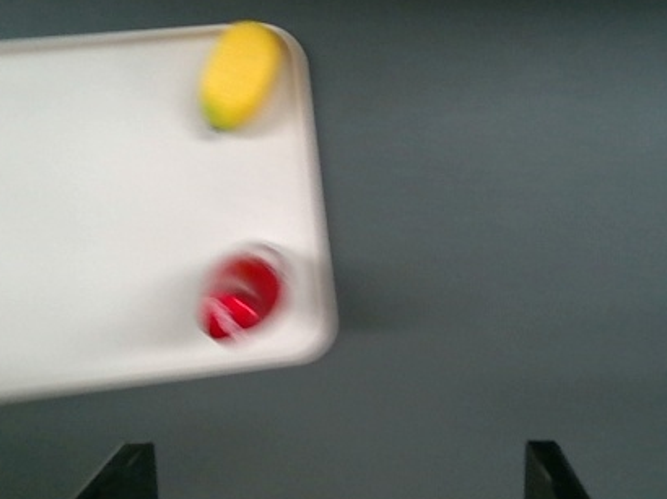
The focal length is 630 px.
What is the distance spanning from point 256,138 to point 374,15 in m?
0.134

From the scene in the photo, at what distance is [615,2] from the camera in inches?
19.33

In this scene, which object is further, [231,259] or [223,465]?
[223,465]

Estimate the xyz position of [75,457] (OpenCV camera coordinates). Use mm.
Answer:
(-203, 164, 508)

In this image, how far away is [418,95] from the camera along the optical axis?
1.612ft

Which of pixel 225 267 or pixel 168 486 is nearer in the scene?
pixel 225 267

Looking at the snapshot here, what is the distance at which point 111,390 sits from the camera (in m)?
0.504

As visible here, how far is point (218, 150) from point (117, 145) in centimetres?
7.6

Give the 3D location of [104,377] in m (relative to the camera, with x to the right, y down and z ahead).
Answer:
(-0.178, 0.100, 0.502)

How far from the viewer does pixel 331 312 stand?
1.652 feet

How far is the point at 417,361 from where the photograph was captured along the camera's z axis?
0.510 m

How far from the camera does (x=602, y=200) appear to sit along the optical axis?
50.4cm

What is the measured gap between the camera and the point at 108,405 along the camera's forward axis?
505 mm

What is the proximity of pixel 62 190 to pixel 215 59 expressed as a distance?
0.157m

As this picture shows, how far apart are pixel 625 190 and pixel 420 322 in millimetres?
202

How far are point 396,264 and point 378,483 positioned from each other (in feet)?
0.601

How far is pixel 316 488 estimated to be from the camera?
0.517 m

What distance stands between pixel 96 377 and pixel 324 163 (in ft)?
0.803

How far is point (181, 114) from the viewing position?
486mm

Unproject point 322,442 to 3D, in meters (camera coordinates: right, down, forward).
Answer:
(-0.008, 0.157, 0.514)

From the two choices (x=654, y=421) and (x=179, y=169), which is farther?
(x=654, y=421)
